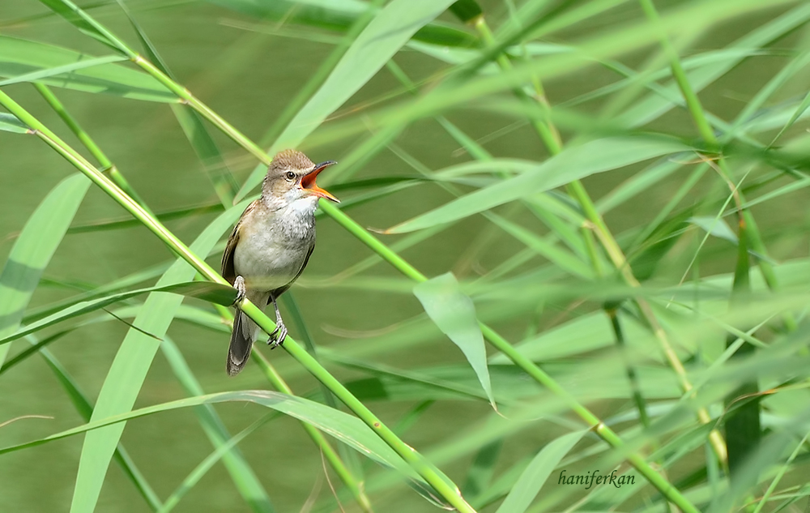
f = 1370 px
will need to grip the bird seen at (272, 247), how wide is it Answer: ~5.3 cm
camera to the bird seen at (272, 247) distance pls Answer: ~90.8 cm
